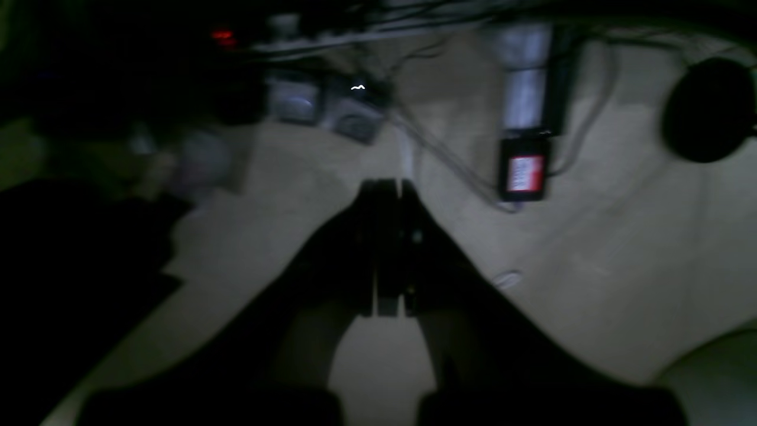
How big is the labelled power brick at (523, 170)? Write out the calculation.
Real span ≈ 13.1 cm
Edges: (522, 201), (526, 138)
Span in the image = √((526 - 522)² + (201 - 138)²) = 63 px
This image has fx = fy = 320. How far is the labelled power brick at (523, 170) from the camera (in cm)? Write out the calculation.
Distance = focal length · real span / span in the image = 320 · 13.1 / 63 = 66.5 cm
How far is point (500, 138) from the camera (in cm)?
69.0
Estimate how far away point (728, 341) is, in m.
0.90
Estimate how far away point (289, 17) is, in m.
0.51
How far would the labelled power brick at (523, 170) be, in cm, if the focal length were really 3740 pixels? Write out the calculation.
Distance = focal length · real span / span in the image = 3740 · 13.1 / 63 = 777.7 cm
